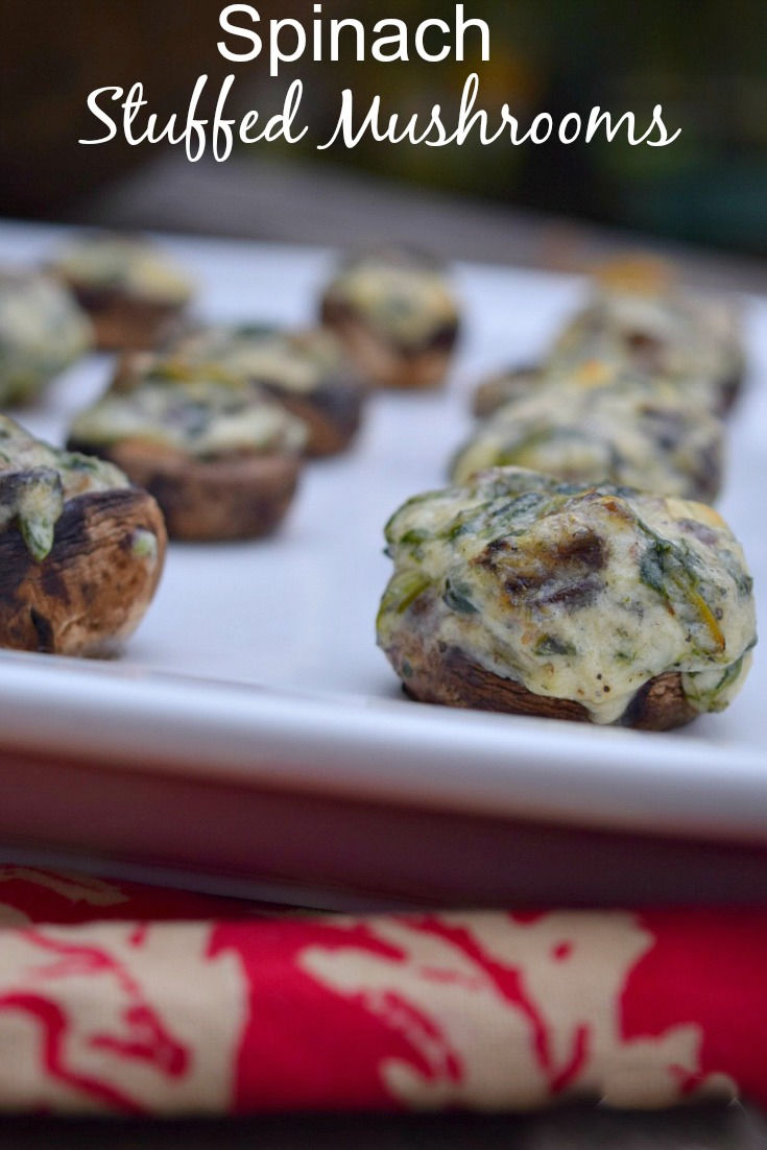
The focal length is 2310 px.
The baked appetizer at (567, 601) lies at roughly 29.9 centimetres from the camera.
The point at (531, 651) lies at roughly 29.8 centimetres from the camera.
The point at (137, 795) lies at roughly 28.1 centimetres from the camera.
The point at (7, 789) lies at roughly 28.6 centimetres from the camera.
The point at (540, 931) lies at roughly 27.1 centimetres from the camera.
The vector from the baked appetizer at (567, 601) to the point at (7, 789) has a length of 7.5 centimetres.
